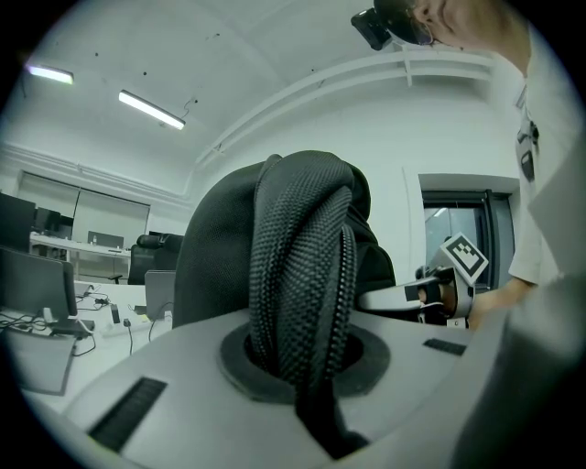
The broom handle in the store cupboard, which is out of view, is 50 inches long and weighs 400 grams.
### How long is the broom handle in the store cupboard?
The broom handle is 50 inches long.

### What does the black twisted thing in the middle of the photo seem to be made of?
It seems to be made of woven mesh fabric.

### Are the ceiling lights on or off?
Switched on

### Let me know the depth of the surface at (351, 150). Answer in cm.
around 111 cm

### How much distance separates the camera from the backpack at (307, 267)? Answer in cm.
around 7 cm

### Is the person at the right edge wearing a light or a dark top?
The person is wearing a light top.

